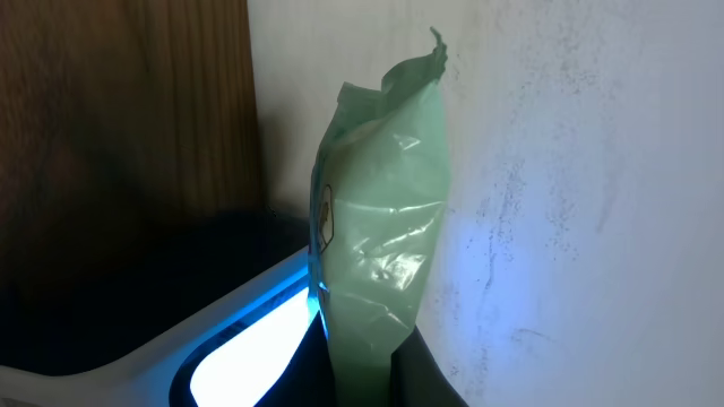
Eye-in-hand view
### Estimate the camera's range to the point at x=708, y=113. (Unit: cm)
13.1 centimetres

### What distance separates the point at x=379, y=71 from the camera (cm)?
17.7 centimetres

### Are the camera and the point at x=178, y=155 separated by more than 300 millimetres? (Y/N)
N

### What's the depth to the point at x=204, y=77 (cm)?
18.0 centimetres

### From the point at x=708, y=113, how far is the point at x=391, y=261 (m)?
0.142 metres

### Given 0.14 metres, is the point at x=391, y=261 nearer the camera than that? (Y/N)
Y

